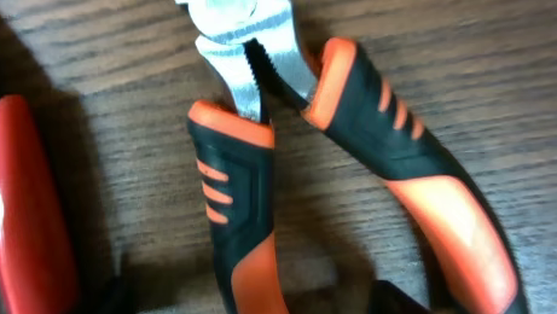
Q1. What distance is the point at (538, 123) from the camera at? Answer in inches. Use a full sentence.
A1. The distance from the camera to the point at (538, 123) is 3.7 inches.

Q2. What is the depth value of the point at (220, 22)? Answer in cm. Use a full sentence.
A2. The camera sees the point at (220, 22) at a depth of 7.2 centimeters.

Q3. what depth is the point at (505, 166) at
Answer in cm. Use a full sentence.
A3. The point at (505, 166) sits 9.6 centimeters from the camera.

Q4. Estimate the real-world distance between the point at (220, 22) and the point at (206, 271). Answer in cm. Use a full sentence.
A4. The point at (206, 271) lies at a distance from the point at (220, 22) of about 5.8 centimeters.

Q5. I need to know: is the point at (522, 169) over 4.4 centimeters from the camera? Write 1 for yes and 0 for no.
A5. 1

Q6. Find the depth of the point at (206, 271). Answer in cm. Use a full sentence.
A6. From the viewpoint of this photo, the point at (206, 271) is 9.5 centimeters away.

